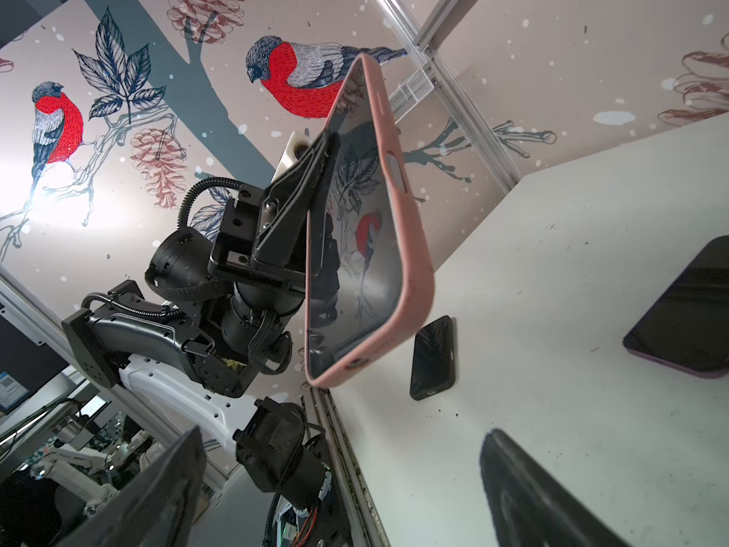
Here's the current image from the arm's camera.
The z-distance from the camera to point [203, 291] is 25.3 centimetres.
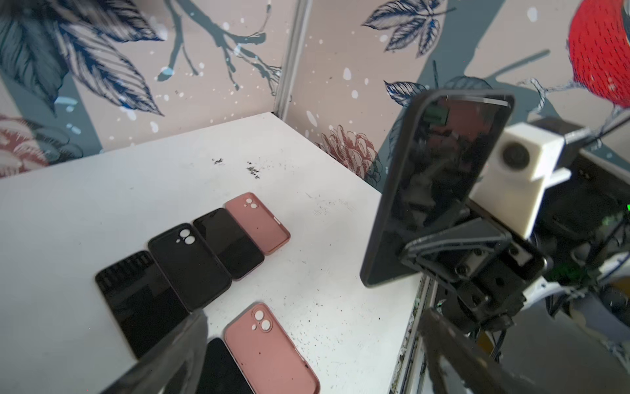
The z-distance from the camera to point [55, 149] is 43.6 centimetres.
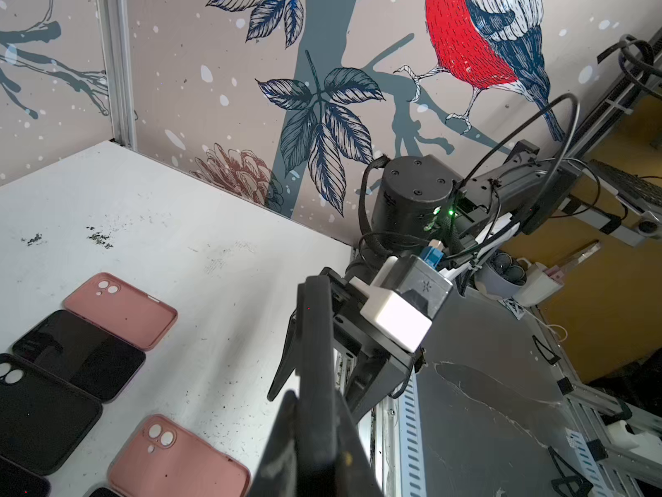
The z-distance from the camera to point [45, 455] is 28.8 centimetres.
